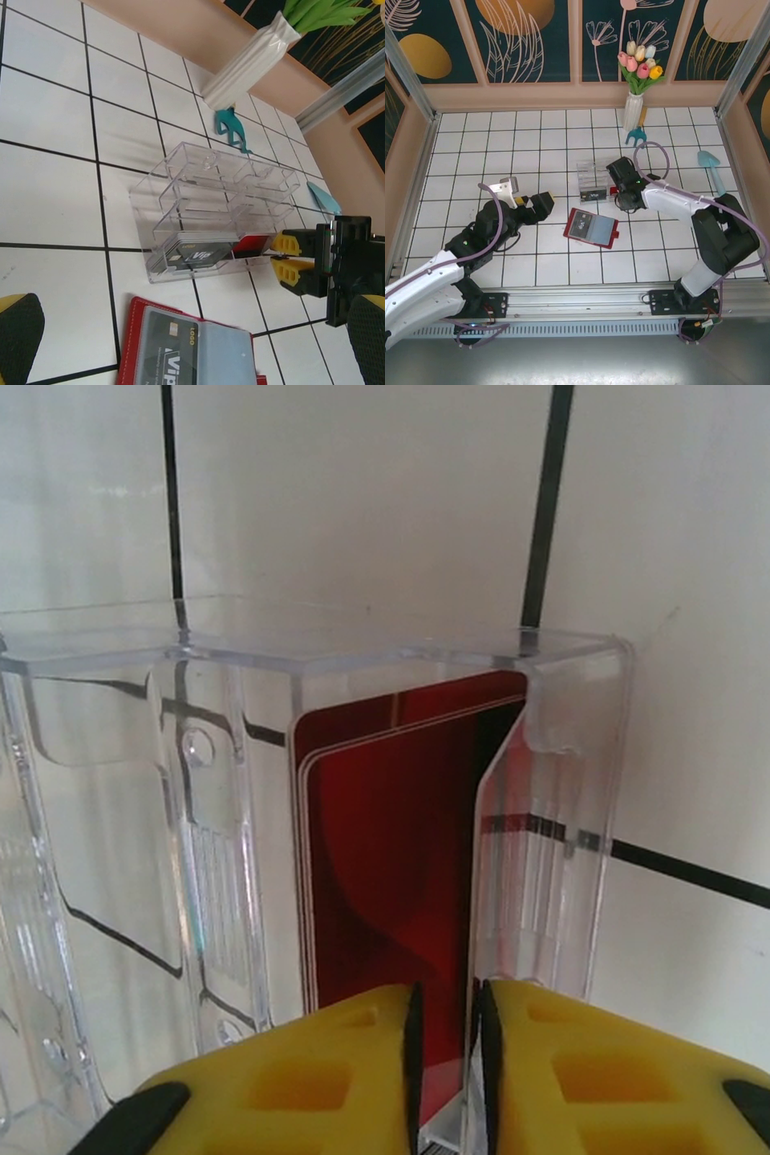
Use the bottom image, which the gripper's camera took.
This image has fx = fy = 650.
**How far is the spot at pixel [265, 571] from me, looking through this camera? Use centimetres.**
15.5

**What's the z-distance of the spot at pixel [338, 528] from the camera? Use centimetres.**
14.0

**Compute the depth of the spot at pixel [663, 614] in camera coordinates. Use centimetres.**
10.6

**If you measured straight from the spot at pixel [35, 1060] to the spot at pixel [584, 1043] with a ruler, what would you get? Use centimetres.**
35.2

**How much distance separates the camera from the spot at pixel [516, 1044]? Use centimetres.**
6.9

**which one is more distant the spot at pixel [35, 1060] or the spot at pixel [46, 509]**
spot at pixel [35, 1060]

